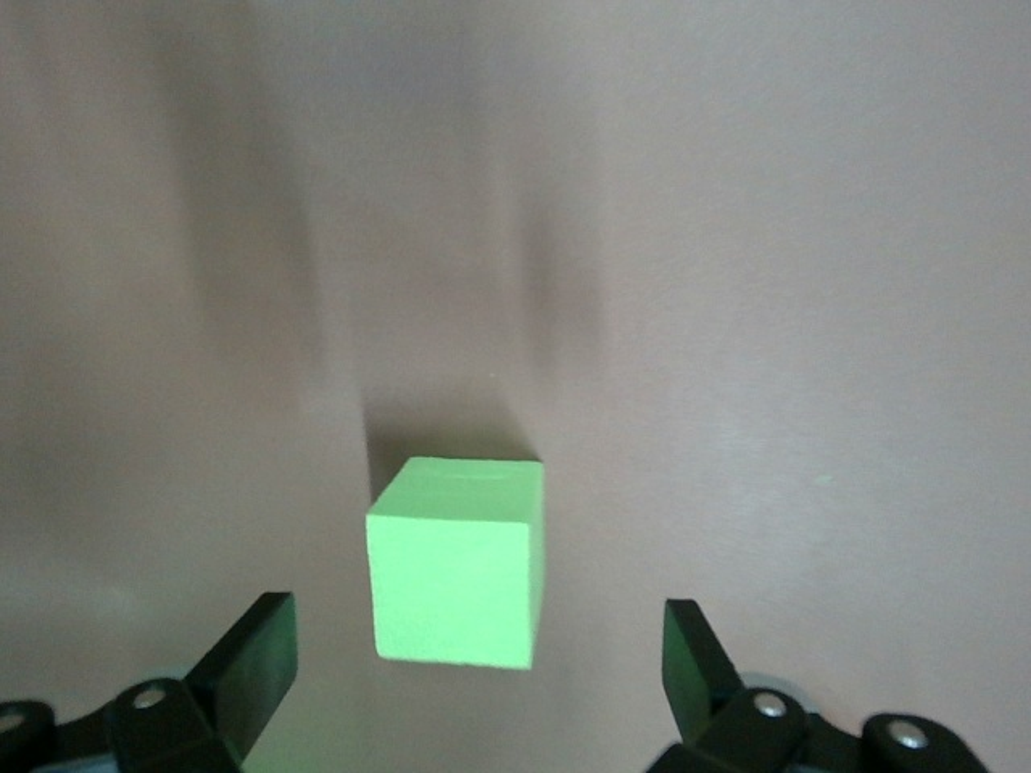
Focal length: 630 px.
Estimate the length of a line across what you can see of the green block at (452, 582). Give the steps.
True span ≈ 8.5 cm
Endpoints: (449, 664), (459, 457)
Apparent span = √((459 − 449)² + (664 − 457)²) = 207 px
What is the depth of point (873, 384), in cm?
25.2
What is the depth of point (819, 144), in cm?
23.3
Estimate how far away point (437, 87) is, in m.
0.242
